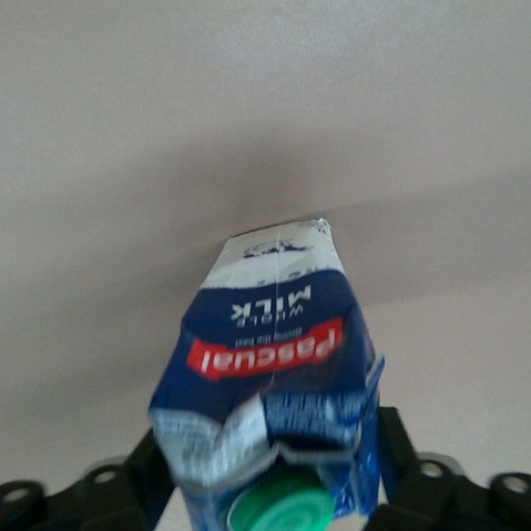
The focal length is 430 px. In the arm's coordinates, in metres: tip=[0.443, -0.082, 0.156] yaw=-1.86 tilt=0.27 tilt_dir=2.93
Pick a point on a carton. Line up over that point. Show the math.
Carton: pixel (272, 365)
Spot straight below the gripper: (280, 422)
Offset right in the picture ≈ -0.002 m
Offset up in the picture ≈ 0.028 m
Picture right, in the arm's axes = (cos(yaw), sin(yaw)) = (cos(-1.86), sin(-1.86)) = (-0.285, -0.958)
Picture up, in the arm's axes = (-sin(yaw), cos(yaw)) = (0.958, -0.285)
Move = offset right × picture right + offset up × picture up = -0.002 × (-0.285, -0.958) + 0.028 × (0.958, -0.285) = (0.027, -0.006) m
Target = tip + move = (0.443, -0.082) + (0.027, -0.006) = (0.470, -0.088) m
Length of the move = √(0.027² + (-0.006)²) = 0.028 m
Already lined up (within 0.02 m)? 0.028 ≥ 0.02, so no
